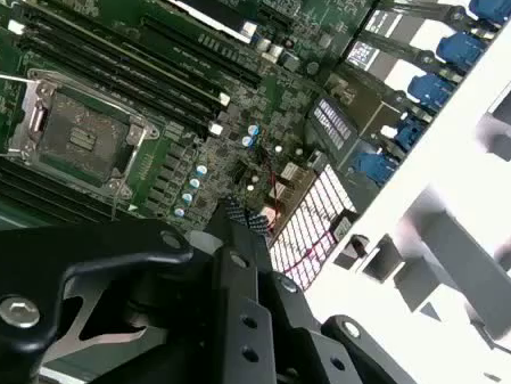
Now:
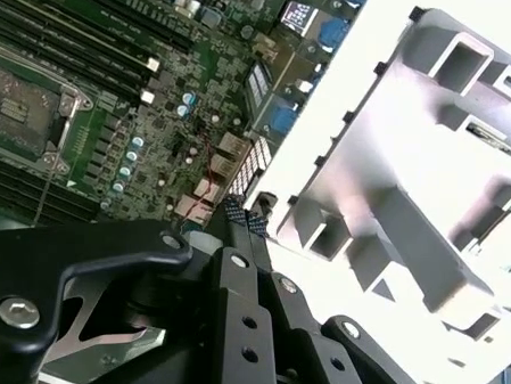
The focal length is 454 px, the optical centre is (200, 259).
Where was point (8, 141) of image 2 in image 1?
[75, 168]
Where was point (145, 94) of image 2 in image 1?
[213, 126]
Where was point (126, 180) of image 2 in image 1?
[187, 205]
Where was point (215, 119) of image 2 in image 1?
[278, 149]
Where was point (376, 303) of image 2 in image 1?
[417, 321]
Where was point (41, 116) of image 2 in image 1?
[109, 145]
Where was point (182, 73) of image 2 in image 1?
[248, 105]
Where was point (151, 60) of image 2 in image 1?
[223, 95]
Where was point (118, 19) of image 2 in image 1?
[190, 55]
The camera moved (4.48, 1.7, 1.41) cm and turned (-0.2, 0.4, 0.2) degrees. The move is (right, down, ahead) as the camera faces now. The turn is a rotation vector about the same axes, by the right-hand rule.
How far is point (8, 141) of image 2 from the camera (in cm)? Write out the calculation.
Same point in image 1: (75, 168)
Lens distortion: small
Corrected for the turn = (75, 168) rotated by (0.2, -0.4, -0.2) degrees = (71, 167)
Parallax in x = 71 − 8 = 63 px
Pixels from centre = 71 − 200 = -129 px
Depth = (focal length × move right − pixels from centre × move ahead) / parallax = (454 × 4.48 − (-129) × 1.41) / 63 = (2033.92 − (-181.89)) / 63 = 2215.81 / 63 = 35.2 cm
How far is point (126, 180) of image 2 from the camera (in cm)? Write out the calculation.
Same point in image 1: (187, 205)
Lens distortion: small
Corrected for the turn = (187, 205) rotated by (0.2, -0.4, -0.2) degrees = (184, 203)
Parallax in x = 184 − 126 = 58 px
Pixels from centre = 184 − 200 = -16 px
Depth = (focal length × move right − pixels from centre × move ahead) / parallax = (454 × 4.48 − (-16) × 1.41) / 58 = (2033.92 − (-22.56)) / 58 = 2056.48 / 58 = 35.5 cm
